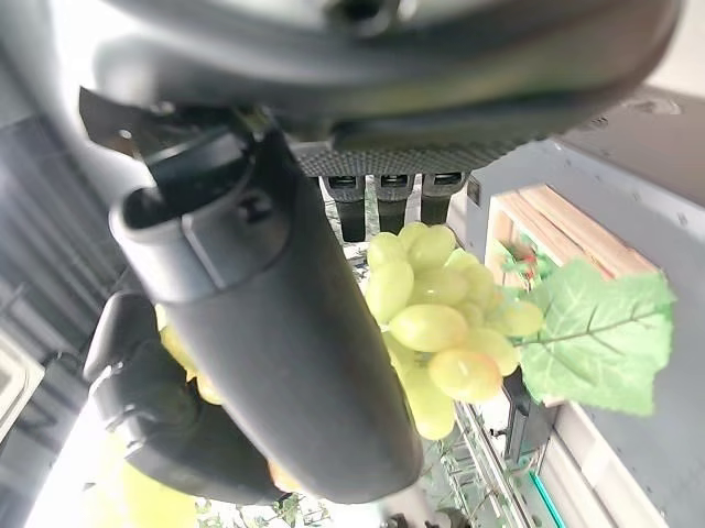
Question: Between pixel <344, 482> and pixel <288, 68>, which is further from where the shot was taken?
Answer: pixel <344, 482>

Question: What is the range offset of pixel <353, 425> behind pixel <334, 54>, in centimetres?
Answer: 3.0

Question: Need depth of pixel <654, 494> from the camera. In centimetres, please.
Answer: 68.0

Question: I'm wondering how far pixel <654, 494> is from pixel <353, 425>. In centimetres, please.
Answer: 98.0

